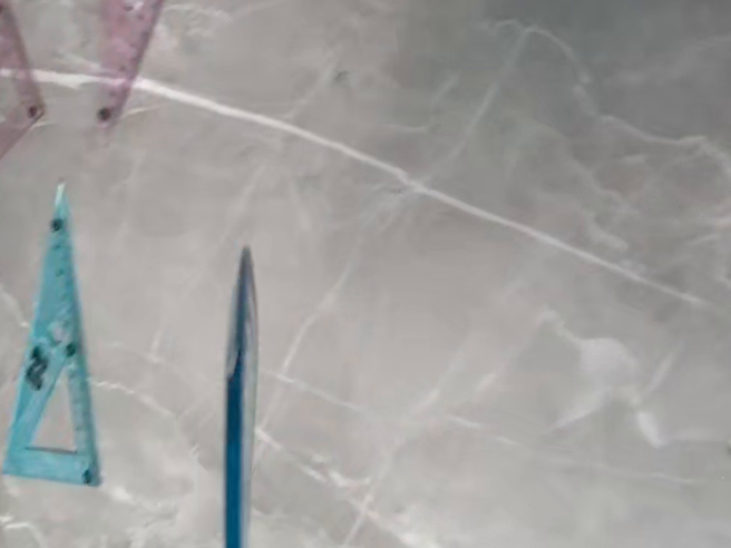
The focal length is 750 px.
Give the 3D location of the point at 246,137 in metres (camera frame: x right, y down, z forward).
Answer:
(-0.041, -0.044, 0.248)

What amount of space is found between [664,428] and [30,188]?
0.812 ft

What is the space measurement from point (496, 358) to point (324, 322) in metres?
0.05

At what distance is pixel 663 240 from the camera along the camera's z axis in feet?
0.64

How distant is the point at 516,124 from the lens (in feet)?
0.68

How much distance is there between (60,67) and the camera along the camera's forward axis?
0.29 metres

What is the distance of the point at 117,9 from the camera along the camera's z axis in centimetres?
27.0

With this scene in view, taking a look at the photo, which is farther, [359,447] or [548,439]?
[359,447]

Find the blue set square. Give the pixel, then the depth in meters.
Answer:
(44, 363), 0.308 meters

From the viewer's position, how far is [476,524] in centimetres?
22.5

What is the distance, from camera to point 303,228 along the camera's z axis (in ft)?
0.79

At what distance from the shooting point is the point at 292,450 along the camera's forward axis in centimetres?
25.1

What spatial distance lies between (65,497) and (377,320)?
0.561 feet

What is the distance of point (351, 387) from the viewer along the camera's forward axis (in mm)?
239

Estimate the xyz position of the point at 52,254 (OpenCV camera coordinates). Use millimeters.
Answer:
(-133, -8, 301)

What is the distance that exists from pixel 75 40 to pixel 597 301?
213mm

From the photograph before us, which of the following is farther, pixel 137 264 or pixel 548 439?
pixel 137 264

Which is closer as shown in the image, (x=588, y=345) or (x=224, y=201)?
(x=588, y=345)
